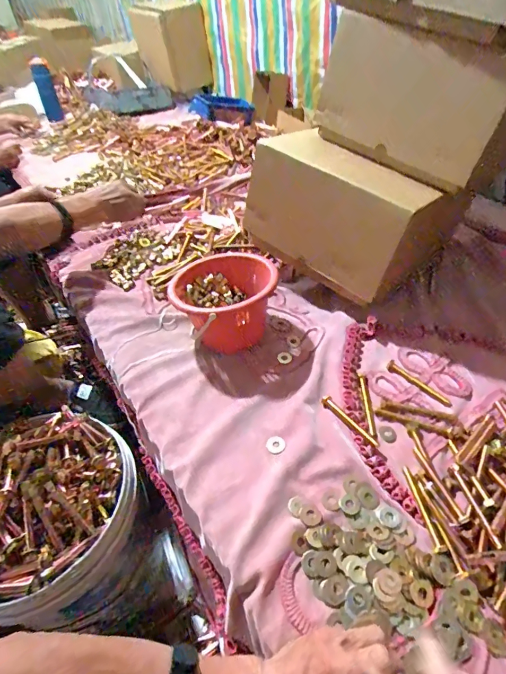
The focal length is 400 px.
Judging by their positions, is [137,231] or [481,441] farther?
[137,231]

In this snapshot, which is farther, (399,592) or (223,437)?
(223,437)

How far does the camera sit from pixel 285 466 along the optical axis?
531 mm

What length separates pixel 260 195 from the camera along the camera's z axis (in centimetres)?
75.3

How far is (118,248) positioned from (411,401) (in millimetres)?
688

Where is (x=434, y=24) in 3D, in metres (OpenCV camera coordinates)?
(0.263, -0.453, 0.582)

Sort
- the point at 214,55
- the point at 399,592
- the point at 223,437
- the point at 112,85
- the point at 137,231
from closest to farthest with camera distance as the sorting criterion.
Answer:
the point at 399,592 < the point at 223,437 < the point at 137,231 < the point at 214,55 < the point at 112,85

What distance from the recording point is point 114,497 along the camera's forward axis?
0.634m

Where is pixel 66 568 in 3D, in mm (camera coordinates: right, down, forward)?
(-259, 323, 561)

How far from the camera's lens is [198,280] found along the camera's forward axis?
27.93 inches

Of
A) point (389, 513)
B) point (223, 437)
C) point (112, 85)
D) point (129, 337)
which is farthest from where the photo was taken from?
point (112, 85)

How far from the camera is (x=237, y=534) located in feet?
1.564

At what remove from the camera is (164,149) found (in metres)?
1.331

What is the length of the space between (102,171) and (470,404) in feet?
3.534

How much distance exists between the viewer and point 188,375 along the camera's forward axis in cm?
65.5

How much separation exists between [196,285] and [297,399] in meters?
0.266

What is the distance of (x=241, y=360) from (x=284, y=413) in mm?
118

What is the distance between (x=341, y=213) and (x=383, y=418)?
0.401 metres

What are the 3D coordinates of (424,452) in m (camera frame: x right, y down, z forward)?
(0.227, 0.153, 0.537)

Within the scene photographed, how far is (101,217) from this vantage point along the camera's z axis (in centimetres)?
90.0

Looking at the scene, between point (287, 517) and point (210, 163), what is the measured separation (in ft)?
3.519

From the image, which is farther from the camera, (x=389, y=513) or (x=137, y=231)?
(x=137, y=231)

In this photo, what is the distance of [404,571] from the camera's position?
0.433 meters
